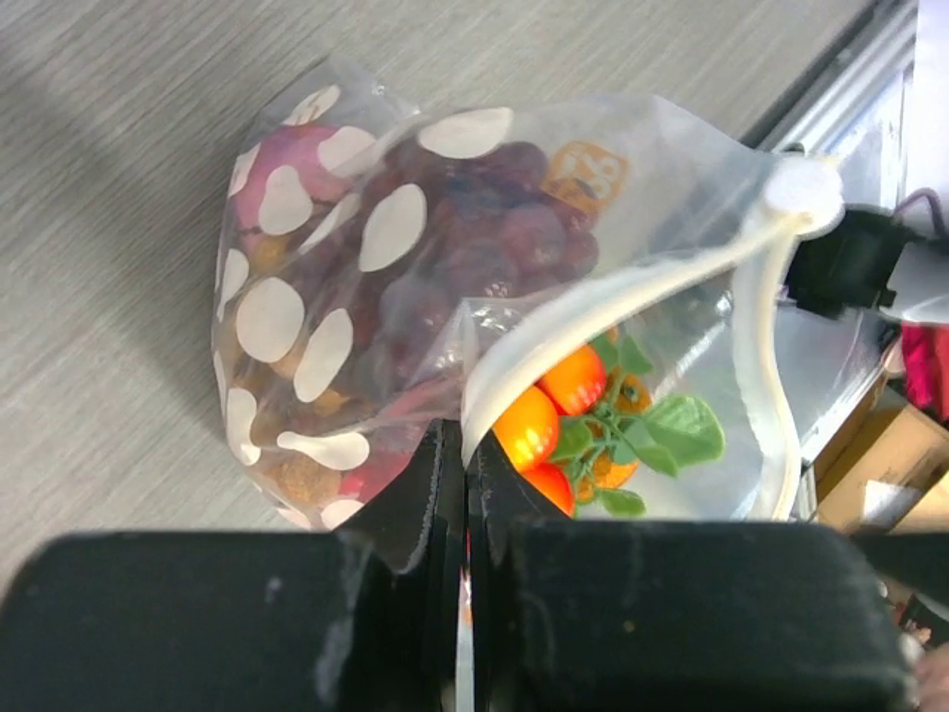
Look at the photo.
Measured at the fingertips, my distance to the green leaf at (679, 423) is 94 millimetres.
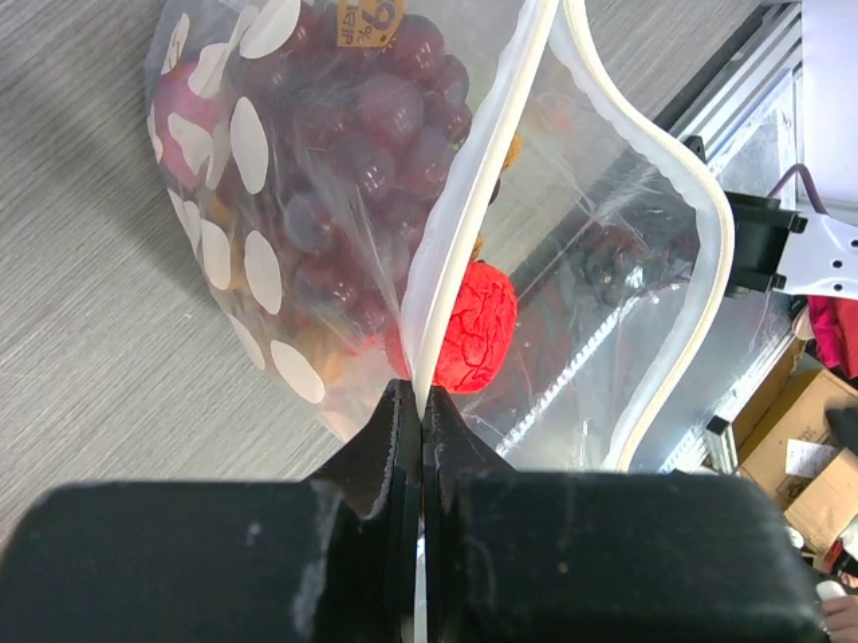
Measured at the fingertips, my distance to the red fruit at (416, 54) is 99 millimetres.
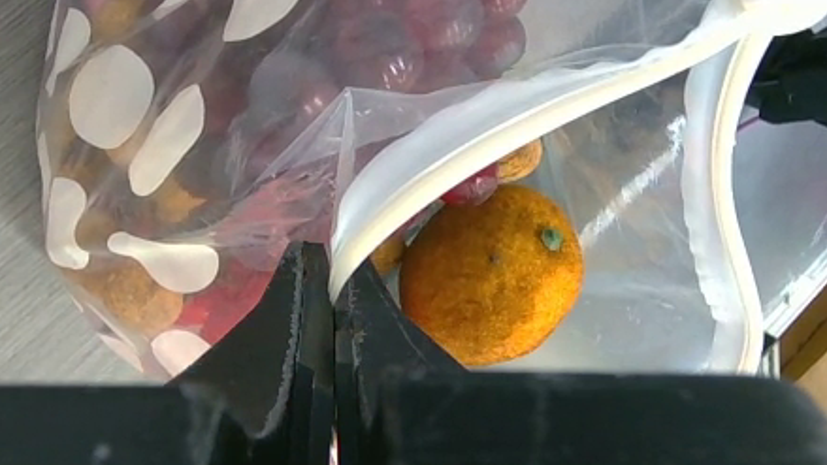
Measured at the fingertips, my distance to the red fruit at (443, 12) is 56 millimetres.
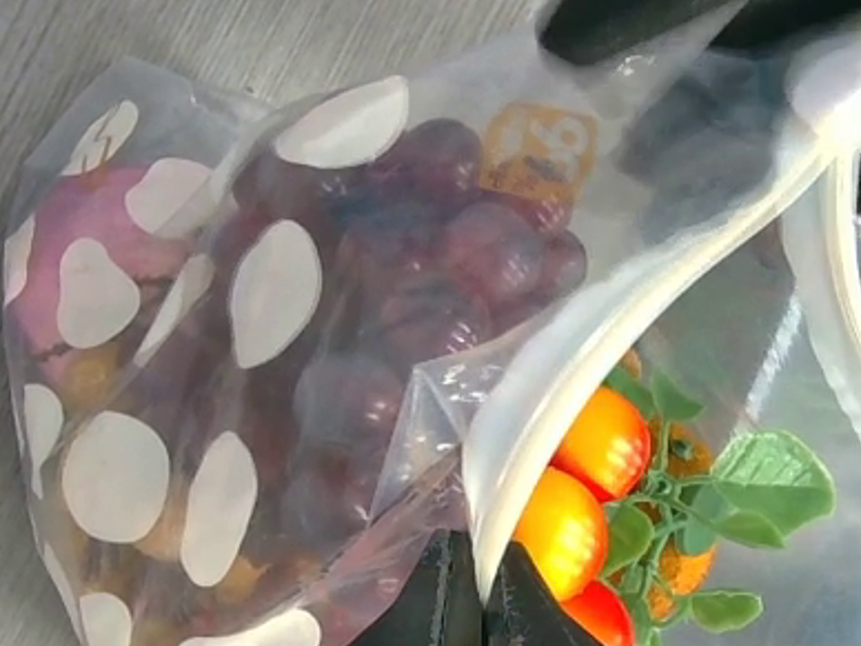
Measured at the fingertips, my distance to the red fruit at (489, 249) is 60 millimetres.
